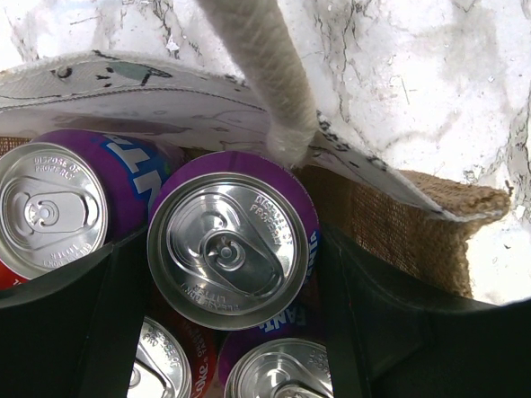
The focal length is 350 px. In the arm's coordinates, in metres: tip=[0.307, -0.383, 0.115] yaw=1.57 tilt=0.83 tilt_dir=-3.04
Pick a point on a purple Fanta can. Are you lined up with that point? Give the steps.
Purple Fanta can: at (226, 250)
Going straight down, the gripper lands at: (235, 230)
Offset right in the picture ≈ 0.004 m
Offset up in the picture ≈ 0.000 m
Picture right, in the arm's axes = (cos(yaw), sin(yaw)) = (cos(1.57), sin(1.57)) = (0.001, 1.000)
Picture up, in the arm's axes = (-sin(yaw), cos(yaw)) = (-1.000, 0.001)
Move = offset right × picture right + offset up × picture up = 0.004 × (0.001, 1.000) + 0.000 × (-1.000, 0.001) = (0.000, 0.004) m
Target = tip + move = (0.307, -0.383) + (0.000, 0.004) = (0.307, -0.379) m
Distance to move = √(0.000² + 0.004²) = 0.004 m
Lined up (within 0.02 m)? 0.004 < 0.02, so yes
